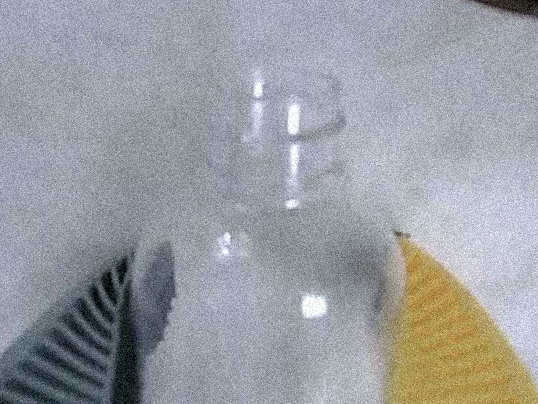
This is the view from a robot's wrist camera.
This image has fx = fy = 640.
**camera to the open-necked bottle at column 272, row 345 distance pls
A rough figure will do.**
Around 0.13 metres

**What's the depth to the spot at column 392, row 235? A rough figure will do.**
Around 0.13 metres

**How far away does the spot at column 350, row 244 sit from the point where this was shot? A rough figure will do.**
Around 0.14 metres

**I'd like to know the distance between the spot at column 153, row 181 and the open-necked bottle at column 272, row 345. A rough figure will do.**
Around 0.04 metres

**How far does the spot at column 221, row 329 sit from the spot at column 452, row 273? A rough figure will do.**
Around 0.05 metres

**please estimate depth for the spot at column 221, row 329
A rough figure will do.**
Around 0.13 metres

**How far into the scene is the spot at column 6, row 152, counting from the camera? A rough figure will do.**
Around 0.12 metres

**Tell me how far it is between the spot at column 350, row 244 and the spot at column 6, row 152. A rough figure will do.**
Around 0.07 metres

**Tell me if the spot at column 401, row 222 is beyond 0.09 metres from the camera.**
Yes

